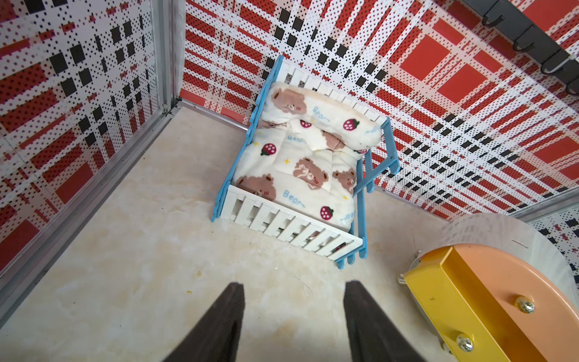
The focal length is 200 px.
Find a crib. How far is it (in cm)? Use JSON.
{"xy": [240, 206], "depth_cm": 38.9}
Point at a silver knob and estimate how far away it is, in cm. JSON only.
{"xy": [465, 343], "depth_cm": 32.5}
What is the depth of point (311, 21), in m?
0.424
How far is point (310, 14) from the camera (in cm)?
41.3
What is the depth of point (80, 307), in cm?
27.2
